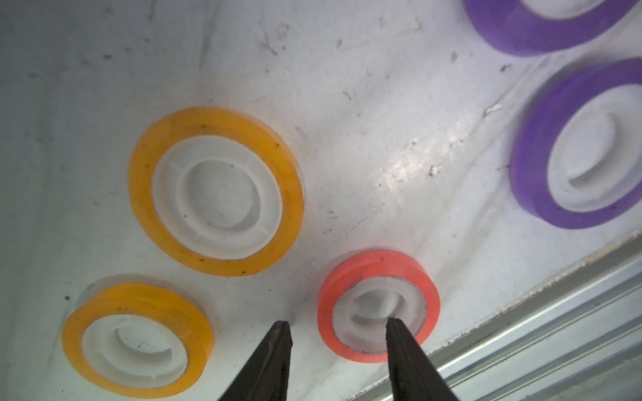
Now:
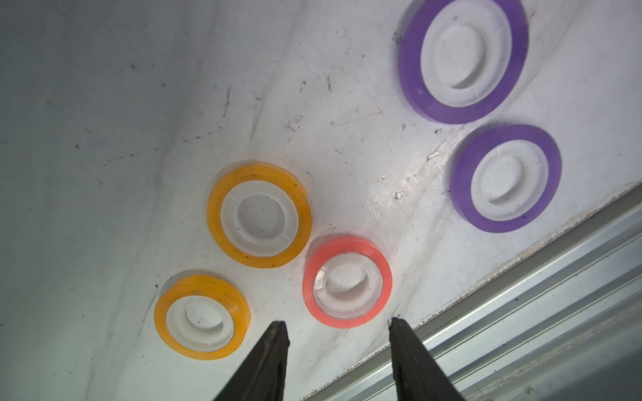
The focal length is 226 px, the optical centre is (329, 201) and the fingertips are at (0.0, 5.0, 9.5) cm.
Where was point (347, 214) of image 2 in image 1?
[357, 196]
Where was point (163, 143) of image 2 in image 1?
[45, 65]
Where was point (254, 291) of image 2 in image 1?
[218, 306]
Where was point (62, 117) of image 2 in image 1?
out of view
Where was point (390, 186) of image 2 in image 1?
[423, 155]
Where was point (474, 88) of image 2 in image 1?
out of view
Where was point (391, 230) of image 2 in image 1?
[418, 222]
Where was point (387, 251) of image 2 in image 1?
[410, 252]
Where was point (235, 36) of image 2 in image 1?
out of view
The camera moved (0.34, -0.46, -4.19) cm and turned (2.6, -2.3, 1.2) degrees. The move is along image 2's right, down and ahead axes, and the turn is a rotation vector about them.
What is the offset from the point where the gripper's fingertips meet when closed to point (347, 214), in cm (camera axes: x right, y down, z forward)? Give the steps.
Same point in image 1: (357, 196)
Lens distortion: small
Corrected for the turn = (357, 196) rotated by (-2.6, 2.3, -1.2) degrees = (366, 206)
Shift in x = 366 − 347 = 19 px
Pixels from centre = 366 − 329 = 37 px
Depth = (focal length × move right − pixels from centre × move ahead) ÷ shift = (226 × 0.34 − 37 × (-4.19)) ÷ 19 = (76.84 − (-155.03)) ÷ 19 = 231.87 ÷ 19 = 12.2 cm
Right of the camera = (x − centre x) × depth ÷ focal length = (347 − 329) × 12.2 ÷ 226 = 1.0 cm
Down from the camera = (y − centre y) × depth ÷ focal length = (214 − 201) × 12.2 ÷ 226 = 0.7 cm
Offset = (right, down, depth) − fingertips = (1.0, 0.7, 12.2) − (0.0, 5.0, 9.5) = (1.0, -4.3, 2.7) cm
Between the fingers? no
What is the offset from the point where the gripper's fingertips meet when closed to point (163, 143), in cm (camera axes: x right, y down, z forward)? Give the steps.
Same point in image 1: (45, 65)
Lens distortion: small
Corrected for the turn = (45, 65) rotated by (-2.6, 2.3, -1.2) degrees = (71, 90)
Shift in x = 71 − 163 = -92 px
Pixels from centre = 71 − 329 = -258 px
Depth = (focal length × move right − pixels from centre × move ahead) ÷ shift = (226 × 0.34 − (-258) × (-4.19)) ÷ (-92) = (76.84 − 1081.02) ÷ (-92) = -1004.18 ÷ (-92) = 10.9 cm
Right of the camera ≈ -8.1 cm
Down from the camera ≈ -2.6 cm
Offset = (right, down, depth) − fingertips = (-8.1, -2.6, 10.9) − (0.0, 5.0, 9.5) = (-8.1, -7.6, 1.4) cm
Between the fingers? no
